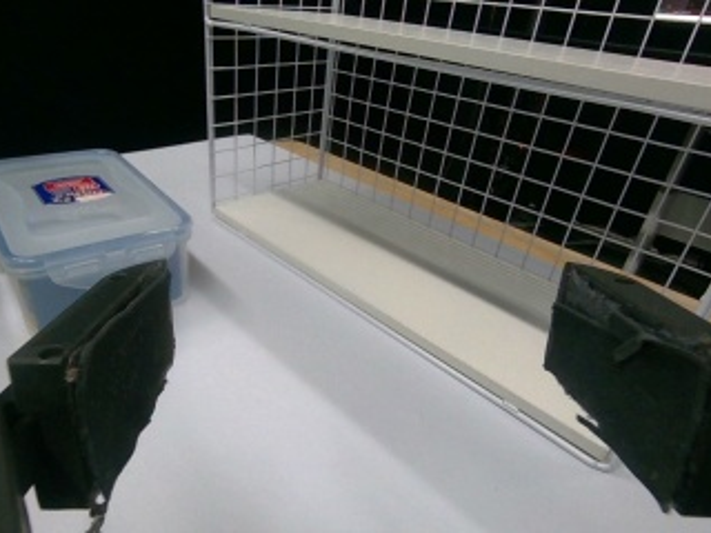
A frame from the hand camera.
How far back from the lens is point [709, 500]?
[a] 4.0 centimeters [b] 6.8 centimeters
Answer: b
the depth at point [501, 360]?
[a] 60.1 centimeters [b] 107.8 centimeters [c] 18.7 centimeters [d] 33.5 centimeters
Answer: d
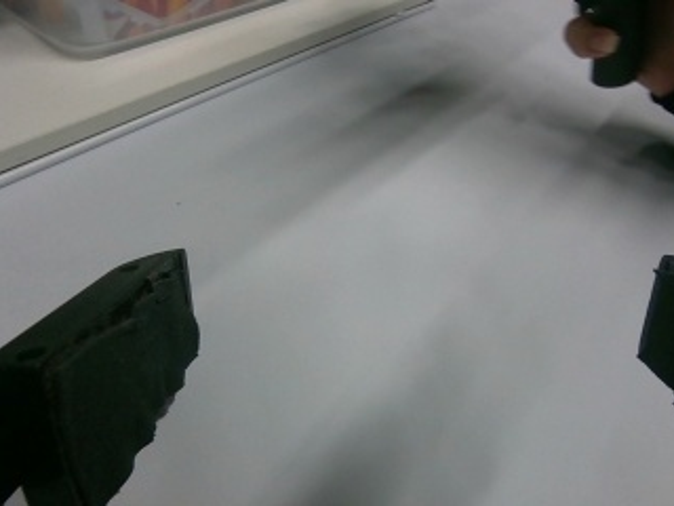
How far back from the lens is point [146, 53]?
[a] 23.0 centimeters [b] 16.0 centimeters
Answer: a
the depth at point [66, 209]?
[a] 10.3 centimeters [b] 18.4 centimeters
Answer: b
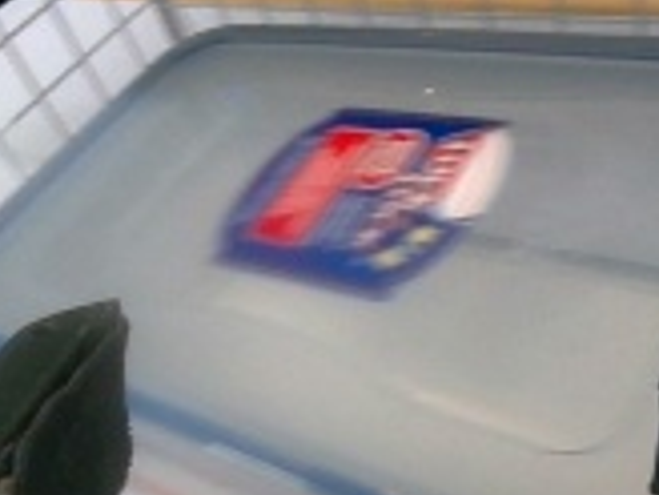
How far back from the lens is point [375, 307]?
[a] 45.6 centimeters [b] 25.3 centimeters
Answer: b
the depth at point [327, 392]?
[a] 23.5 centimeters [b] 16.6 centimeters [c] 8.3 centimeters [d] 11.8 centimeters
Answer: a
